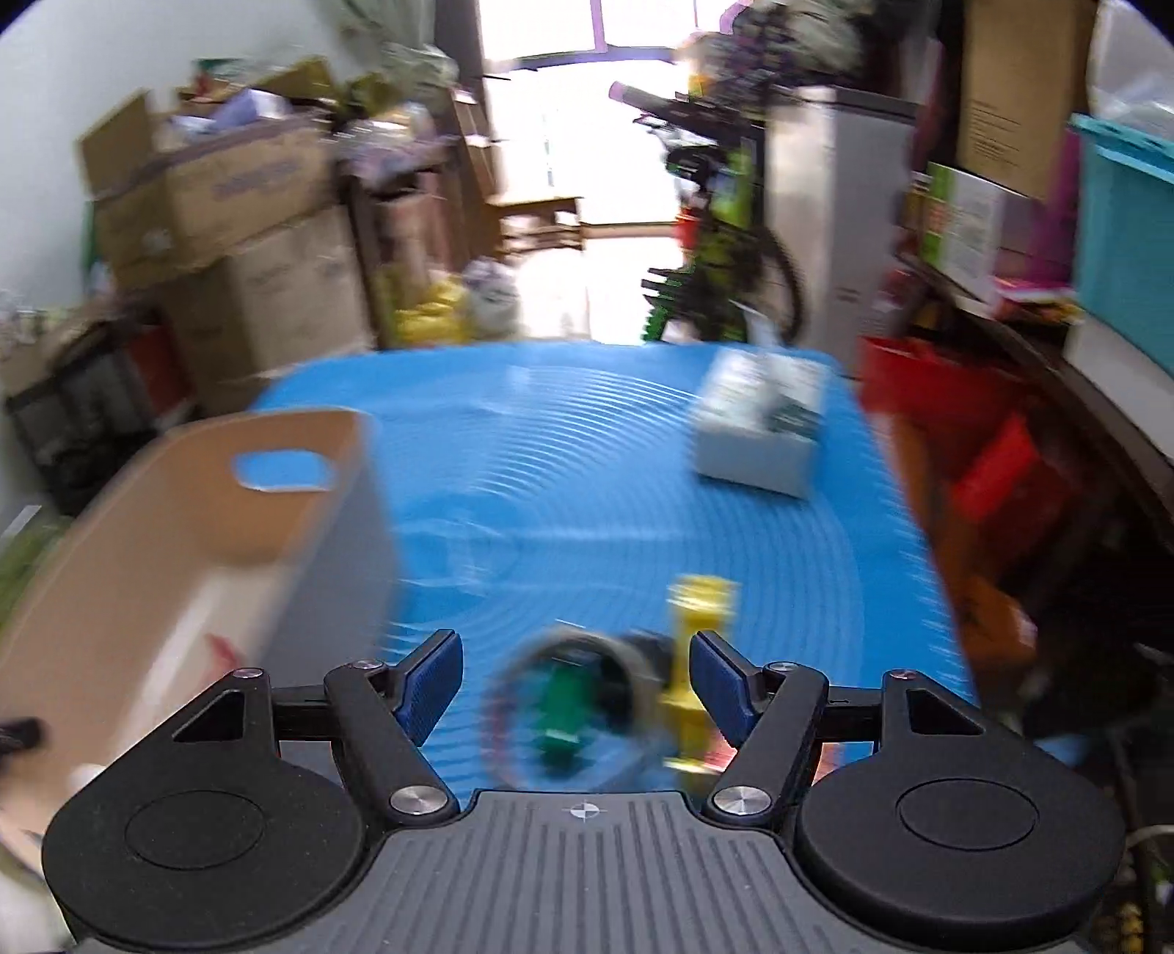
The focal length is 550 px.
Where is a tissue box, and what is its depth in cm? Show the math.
Pixel: (756, 419)
Endpoints: (744, 484), (769, 352)
Apparent span = √((769 − 744)² + (484 − 352)²) = 134 px
Physical span ≈ 9.5 cm
Depth = focal length × physical span / apparent span = 550 × 9.5 / 134 = 39.0 cm
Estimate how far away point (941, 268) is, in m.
0.785
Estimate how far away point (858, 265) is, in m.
1.149
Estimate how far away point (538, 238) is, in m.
2.471
